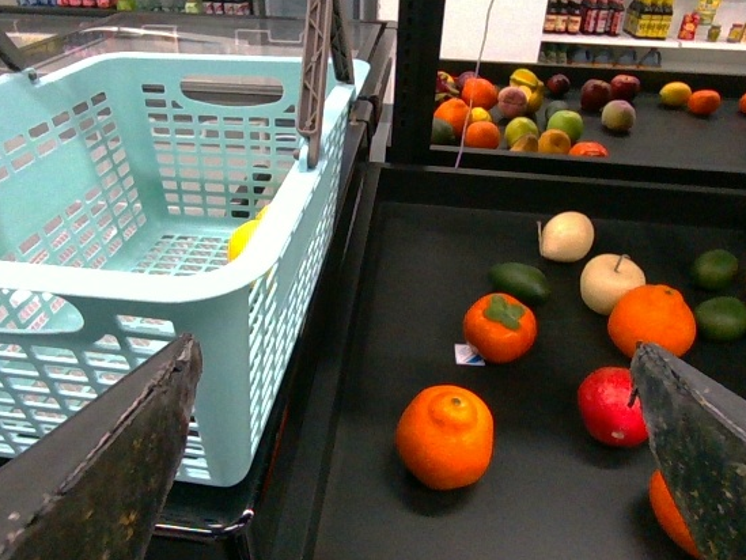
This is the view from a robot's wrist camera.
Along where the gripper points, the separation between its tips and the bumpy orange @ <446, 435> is 253 millimeters.
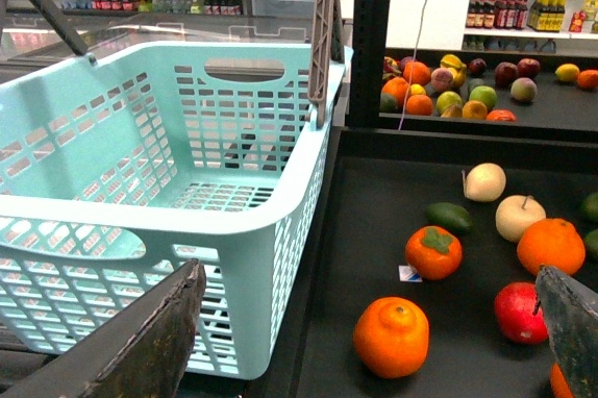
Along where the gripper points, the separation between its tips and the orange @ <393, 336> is 251 millimeters.
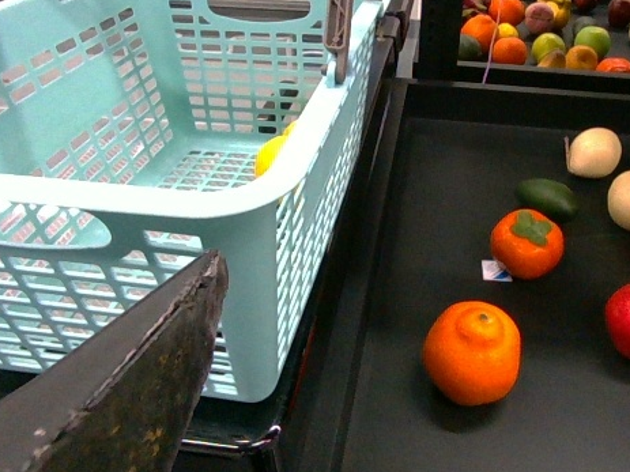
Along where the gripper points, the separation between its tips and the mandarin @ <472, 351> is 253 millimeters.
